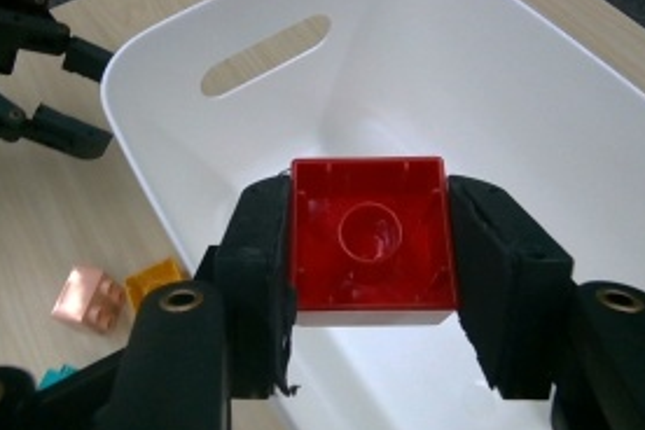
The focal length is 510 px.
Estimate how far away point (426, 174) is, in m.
0.10
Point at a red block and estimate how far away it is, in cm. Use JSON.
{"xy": [368, 237], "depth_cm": 10.0}
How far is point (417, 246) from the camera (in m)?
0.10
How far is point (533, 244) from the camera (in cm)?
7.5
